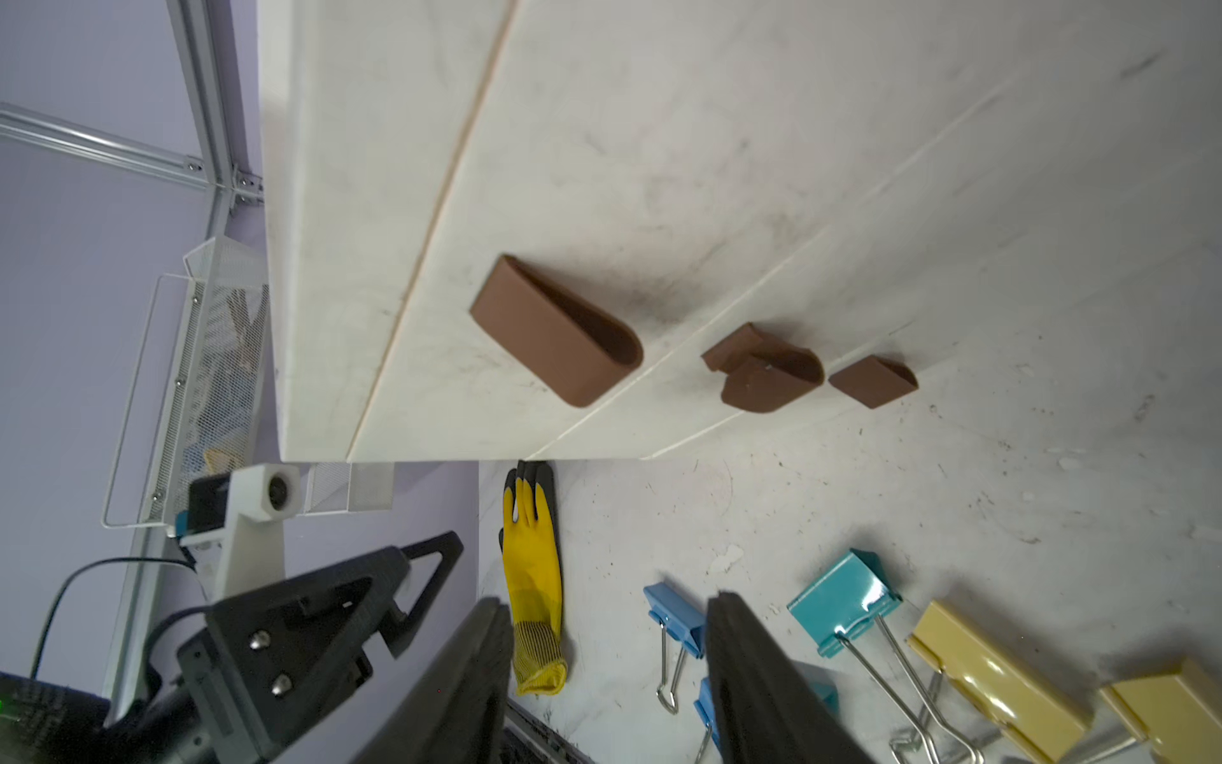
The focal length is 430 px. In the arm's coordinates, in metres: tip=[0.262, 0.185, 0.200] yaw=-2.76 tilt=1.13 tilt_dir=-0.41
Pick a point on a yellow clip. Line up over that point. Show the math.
Yellow clip: pixel (1037, 717)
Going straight down, the gripper lands at: (945, 552)
Offset right in the picture: about 0.024 m
Offset up in the picture: about -0.050 m
Picture right, in the arm's axes = (cos(yaw), sin(yaw)) = (cos(-2.76), sin(-2.76)) = (-0.928, -0.372)
Picture up, in the arm's axes = (-sin(yaw), cos(yaw)) = (0.372, -0.928)
Move = offset right * picture right + offset up * picture up = 0.024 * (-0.928, -0.372) + (-0.050) * (0.372, -0.928) = (-0.041, 0.037) m
Target = tip + move = (0.262, 0.185) + (-0.041, 0.037) = (0.221, 0.222) m
Length of the move = sqrt((-0.041)^2 + 0.037^2) = 0.055 m
Lined up to begin with (within 0.02 m)? 0.055 >= 0.02, so no
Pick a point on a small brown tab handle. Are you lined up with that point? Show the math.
Small brown tab handle: pixel (774, 370)
Going straight down, the gripper lands at: (945, 552)
Offset right in the picture: about 0.006 m, after correcting for the viewing angle (in raw pixels, the point is left of the landing spot)
Offset up in the picture: about 0.060 m
Picture right, in the arm's axes = (cos(yaw), sin(yaw)) = (cos(-2.76), sin(-2.76)) = (-0.928, -0.372)
Picture up, in the arm's axes = (-sin(yaw), cos(yaw)) = (0.372, -0.928)
Move = offset right * picture right + offset up * picture up = 0.006 * (-0.928, -0.372) + 0.060 * (0.372, -0.928) = (0.017, -0.058) m
Target = tip + move = (0.262, 0.185) + (0.017, -0.058) = (0.279, 0.127) m
Length of the move = sqrt(0.017^2 + (-0.058)^2) = 0.060 m
Lined up (within 0.02 m)? 0.060 >= 0.02, so no
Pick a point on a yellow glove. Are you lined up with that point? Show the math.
Yellow glove: pixel (528, 537)
Going straight down, the gripper lands at: (945, 552)
Offset right in the picture: about -0.403 m
Offset up in the picture: about -0.029 m, after correcting for the viewing angle (in raw pixels, the point is above the landing spot)
Picture right, in the arm's axes = (cos(yaw), sin(yaw)) = (cos(-2.76), sin(-2.76)) = (-0.928, -0.372)
Picture up, in the arm's axes = (-sin(yaw), cos(yaw)) = (0.372, -0.928)
Move = offset right * picture right + offset up * picture up = -0.403 * (-0.928, -0.372) + (-0.029) * (0.372, -0.928) = (0.363, 0.177) m
Target = tip + move = (0.262, 0.185) + (0.363, 0.177) = (0.625, 0.362) m
Length of the move = sqrt(0.363^2 + 0.177^2) = 0.404 m
Lined up (within 0.02 m)? 0.404 >= 0.02, so no
